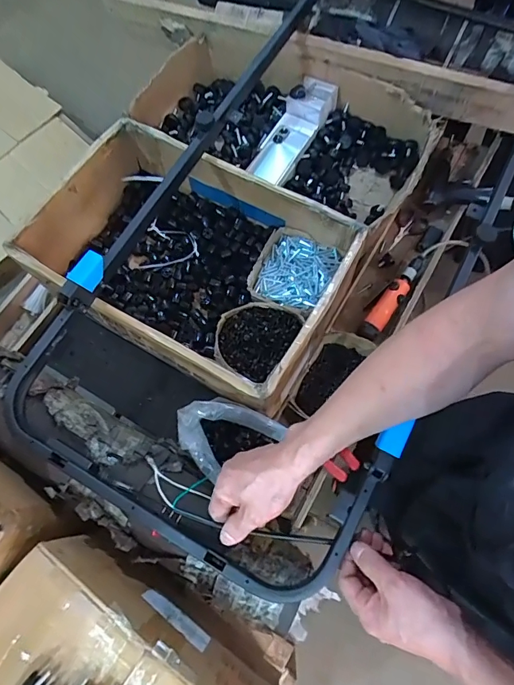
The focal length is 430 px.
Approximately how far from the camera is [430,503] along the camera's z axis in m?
0.612

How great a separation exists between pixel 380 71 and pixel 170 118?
0.474 m

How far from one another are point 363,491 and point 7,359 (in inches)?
21.27

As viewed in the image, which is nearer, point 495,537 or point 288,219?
point 495,537

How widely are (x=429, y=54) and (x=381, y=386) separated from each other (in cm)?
80.3

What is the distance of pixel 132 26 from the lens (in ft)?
3.436

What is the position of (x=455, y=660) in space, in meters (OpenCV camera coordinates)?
(0.188, 0.301, 0.404)

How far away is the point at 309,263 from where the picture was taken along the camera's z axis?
0.792 m

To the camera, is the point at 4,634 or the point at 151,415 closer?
the point at 4,634

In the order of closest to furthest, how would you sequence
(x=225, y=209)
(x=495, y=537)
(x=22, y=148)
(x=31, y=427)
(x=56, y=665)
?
1. (x=495, y=537)
2. (x=56, y=665)
3. (x=31, y=427)
4. (x=225, y=209)
5. (x=22, y=148)

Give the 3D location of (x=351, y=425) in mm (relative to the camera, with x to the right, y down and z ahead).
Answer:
(101, 89, 456)

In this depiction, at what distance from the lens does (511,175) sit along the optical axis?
2.764 feet

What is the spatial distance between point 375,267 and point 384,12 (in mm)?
511

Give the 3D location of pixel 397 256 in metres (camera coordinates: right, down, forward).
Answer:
(0.303, -0.187, 0.923)

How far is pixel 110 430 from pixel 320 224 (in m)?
0.486

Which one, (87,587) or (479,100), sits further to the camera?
(479,100)

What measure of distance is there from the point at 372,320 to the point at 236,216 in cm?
34.6

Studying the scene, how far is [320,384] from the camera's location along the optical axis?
2.570 feet

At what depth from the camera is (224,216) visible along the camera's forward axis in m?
0.875

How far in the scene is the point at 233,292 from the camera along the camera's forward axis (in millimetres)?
828

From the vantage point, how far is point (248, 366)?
2.419ft

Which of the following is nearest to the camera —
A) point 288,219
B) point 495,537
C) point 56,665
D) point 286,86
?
point 495,537

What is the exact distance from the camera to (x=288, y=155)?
0.936 metres
